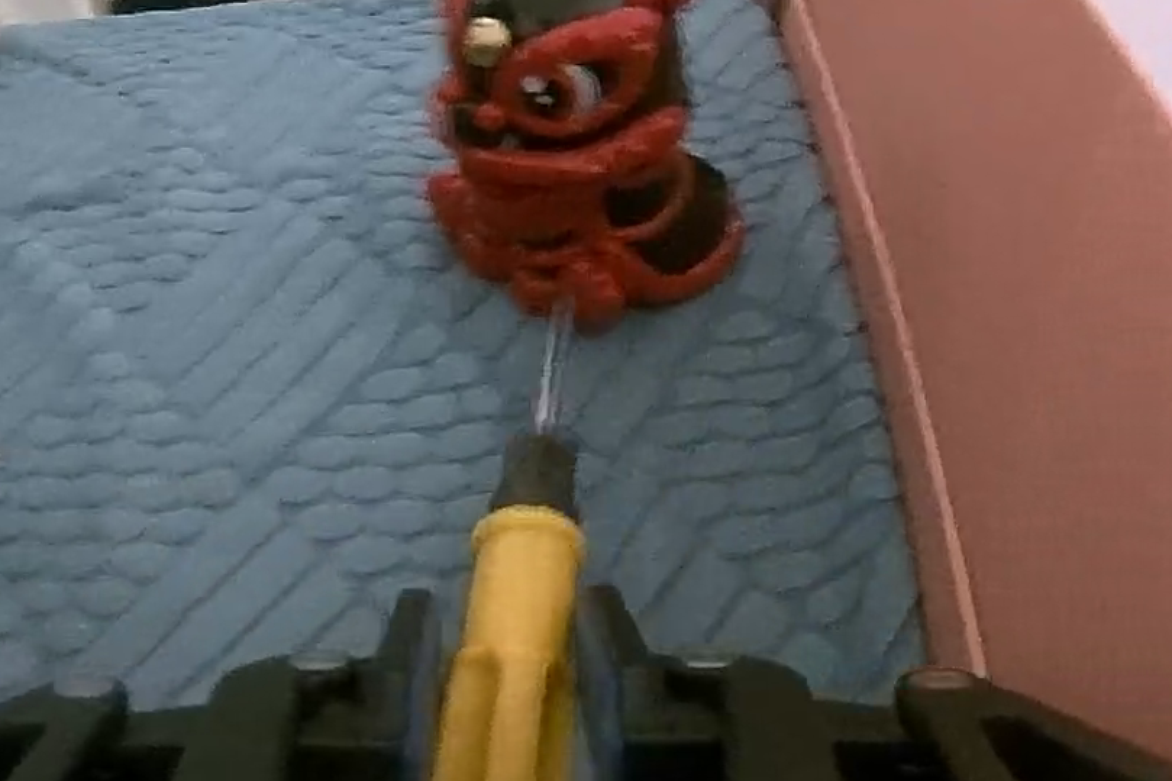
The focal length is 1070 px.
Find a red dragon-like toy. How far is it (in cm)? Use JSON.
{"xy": [574, 190], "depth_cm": 23.0}
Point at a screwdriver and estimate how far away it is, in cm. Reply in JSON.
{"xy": [501, 739], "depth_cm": 11.5}
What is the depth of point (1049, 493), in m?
0.143
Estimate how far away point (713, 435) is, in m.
0.230
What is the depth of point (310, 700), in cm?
9.1
